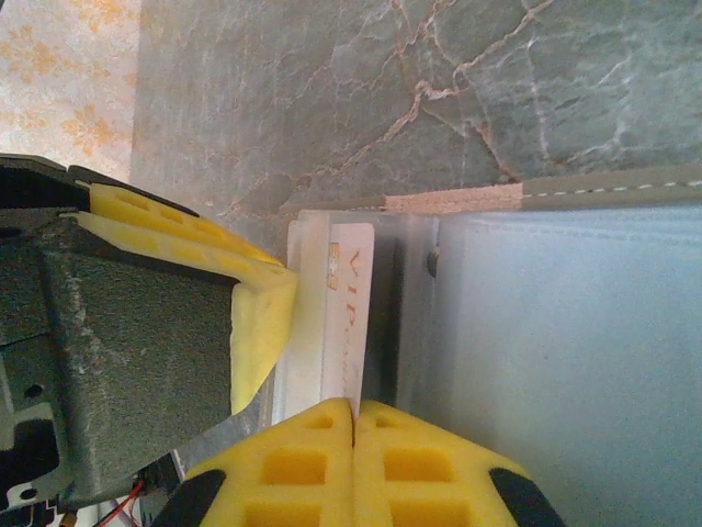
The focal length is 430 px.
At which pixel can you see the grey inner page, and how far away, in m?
(570, 352), 0.071 m

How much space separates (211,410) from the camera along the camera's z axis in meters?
0.10

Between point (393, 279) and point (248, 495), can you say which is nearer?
point (248, 495)

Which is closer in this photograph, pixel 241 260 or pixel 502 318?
pixel 502 318

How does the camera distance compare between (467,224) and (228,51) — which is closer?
(467,224)

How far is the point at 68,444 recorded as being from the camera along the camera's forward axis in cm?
9.0

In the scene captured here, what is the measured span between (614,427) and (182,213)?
127mm

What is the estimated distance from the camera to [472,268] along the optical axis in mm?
88

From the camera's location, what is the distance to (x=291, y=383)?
14.6 cm

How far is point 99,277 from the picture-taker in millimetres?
77

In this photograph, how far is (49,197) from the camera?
10.8 cm

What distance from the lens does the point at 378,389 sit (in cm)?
10.5

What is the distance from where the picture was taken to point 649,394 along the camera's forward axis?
61 mm

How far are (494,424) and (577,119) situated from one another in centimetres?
5.8

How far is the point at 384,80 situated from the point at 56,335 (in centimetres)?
9.6

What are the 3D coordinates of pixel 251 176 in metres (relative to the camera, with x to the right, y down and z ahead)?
(-0.046, -0.037, 0.190)

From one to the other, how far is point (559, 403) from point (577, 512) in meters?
0.02

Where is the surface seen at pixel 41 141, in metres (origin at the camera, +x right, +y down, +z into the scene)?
(-0.370, -0.140, 0.500)
